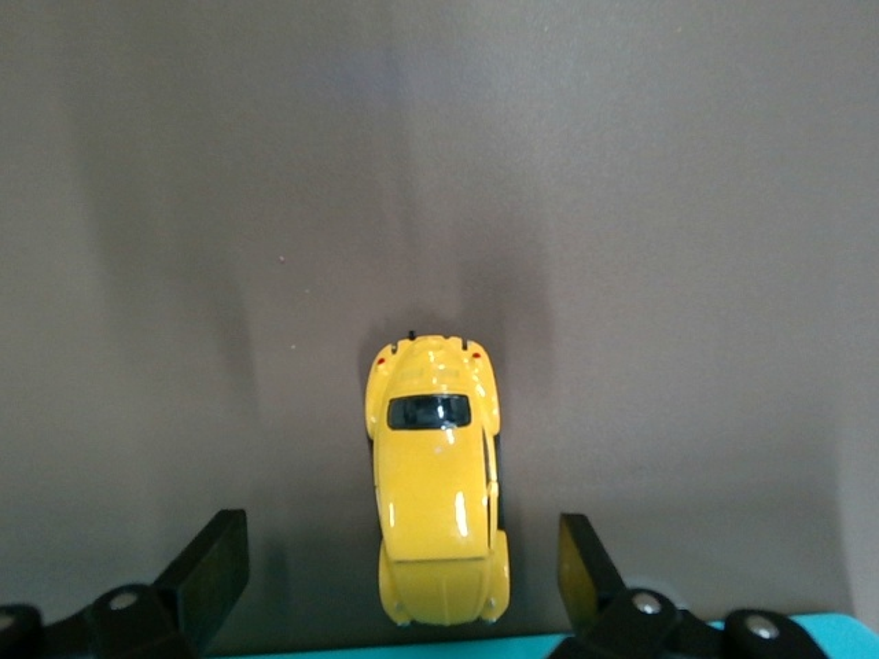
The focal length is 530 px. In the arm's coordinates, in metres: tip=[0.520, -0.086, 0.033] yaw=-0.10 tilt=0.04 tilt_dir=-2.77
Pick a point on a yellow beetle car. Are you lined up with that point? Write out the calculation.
Yellow beetle car: pixel (431, 390)
Spot straight below the gripper: (410, 513)
Offset right in the picture: about 0.007 m
Offset up in the picture: about 0.039 m
Picture right, in the arm's axes = (cos(yaw), sin(yaw)) = (cos(-0.10), sin(-0.10)) = (0.995, -0.100)
Picture up, in the arm's axes = (-sin(yaw), cos(yaw)) = (0.100, 0.995)
Move = offset right * picture right + offset up * picture up = 0.007 * (0.995, -0.100) + 0.039 * (0.100, 0.995) = (0.011, 0.038) m
New position = tip + move = (0.520, -0.086) + (0.011, 0.038) = (0.531, -0.048) m
Distance to move = sqrt(0.011^2 + 0.038^2) = 0.040 m
Lined up (within 0.02 m)? 0.040 >= 0.02, so no
